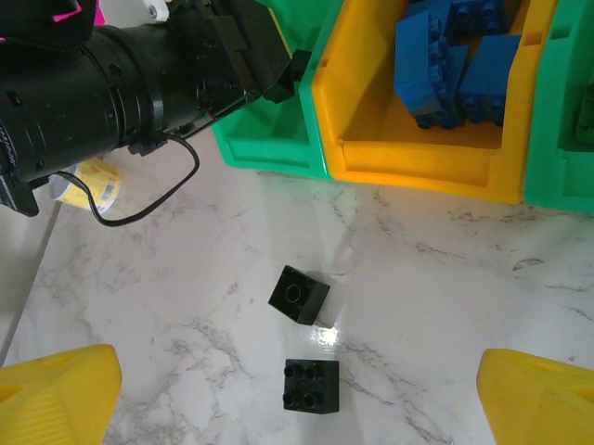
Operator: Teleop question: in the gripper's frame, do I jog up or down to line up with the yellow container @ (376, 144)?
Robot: In the gripper frame, pointing straight at the yellow container @ (376, 144) requires the gripper to move up.
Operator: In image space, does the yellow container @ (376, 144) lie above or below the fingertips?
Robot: The yellow container @ (376, 144) appears above the fingertips in the image.
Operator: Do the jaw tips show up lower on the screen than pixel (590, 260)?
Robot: Yes.
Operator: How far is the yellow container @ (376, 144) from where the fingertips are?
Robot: The fingertips are 16.5 cm from the yellow container @ (376, 144).
